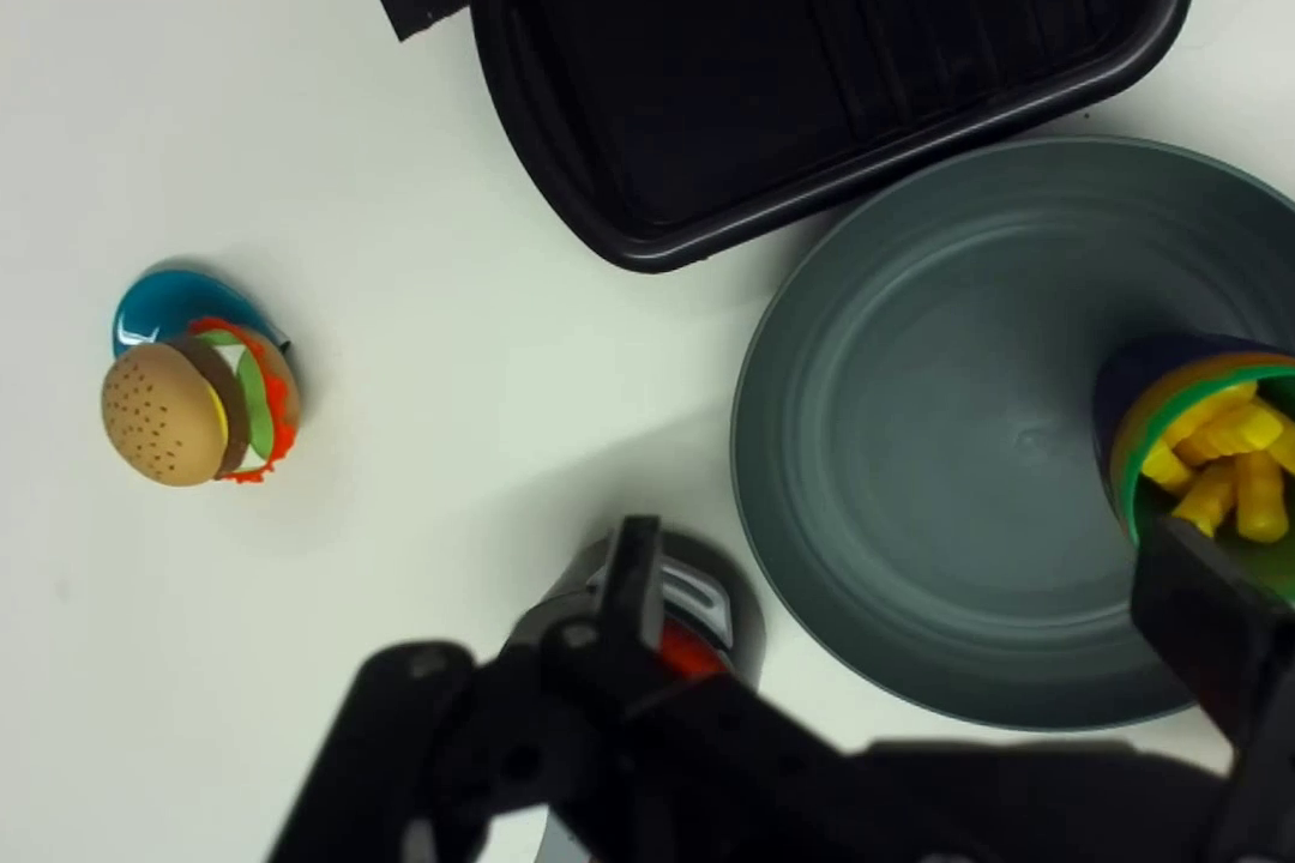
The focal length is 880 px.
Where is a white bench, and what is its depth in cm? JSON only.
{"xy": [408, 264], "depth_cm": 40.9}
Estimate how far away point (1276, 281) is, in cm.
32.4
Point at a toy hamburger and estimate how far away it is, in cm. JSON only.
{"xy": [199, 408], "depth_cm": 37.9}
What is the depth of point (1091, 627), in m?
0.396
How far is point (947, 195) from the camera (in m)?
0.330
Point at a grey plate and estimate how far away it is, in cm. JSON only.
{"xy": [949, 481], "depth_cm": 39.0}
